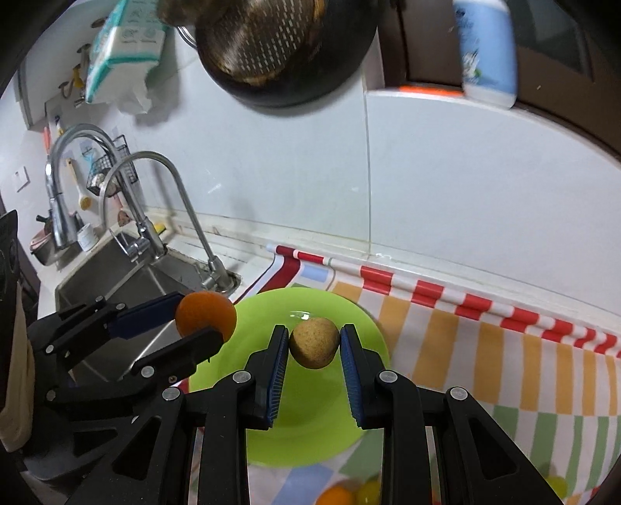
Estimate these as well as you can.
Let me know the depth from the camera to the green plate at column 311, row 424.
It's 7.6 in away.
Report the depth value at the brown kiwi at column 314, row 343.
Close to 4.4 in.
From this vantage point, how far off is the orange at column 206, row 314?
The depth is 5.2 in.
